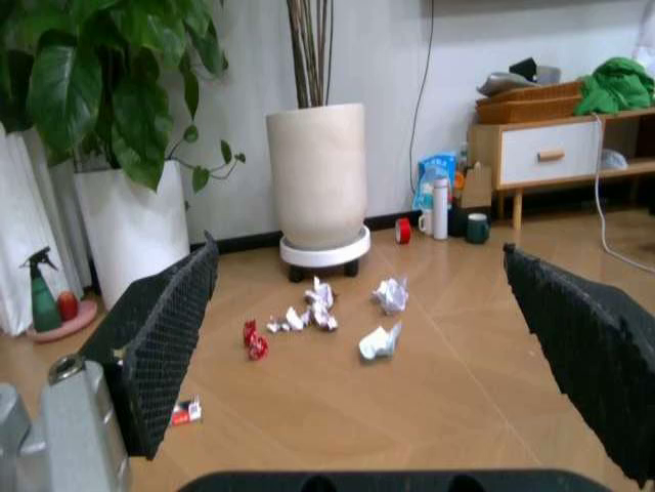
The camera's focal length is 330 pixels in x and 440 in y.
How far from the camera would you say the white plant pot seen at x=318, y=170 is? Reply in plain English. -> The white plant pot seen at x=318, y=170 is at a depth of 47.1 in.
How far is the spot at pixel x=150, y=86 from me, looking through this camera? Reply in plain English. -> The camera is separated from the spot at pixel x=150, y=86 by 42.3 in.
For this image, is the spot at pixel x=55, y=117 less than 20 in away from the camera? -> no
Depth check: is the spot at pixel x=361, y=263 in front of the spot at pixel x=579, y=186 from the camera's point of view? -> yes
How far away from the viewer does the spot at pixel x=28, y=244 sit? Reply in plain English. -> From the viewpoint of this photo, the spot at pixel x=28, y=244 is 45.6 in away.
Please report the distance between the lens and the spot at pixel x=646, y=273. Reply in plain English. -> The spot at pixel x=646, y=273 is at a depth of 43.3 in.
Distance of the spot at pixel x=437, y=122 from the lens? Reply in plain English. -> The z-distance from the camera to the spot at pixel x=437, y=122 is 69.0 in.
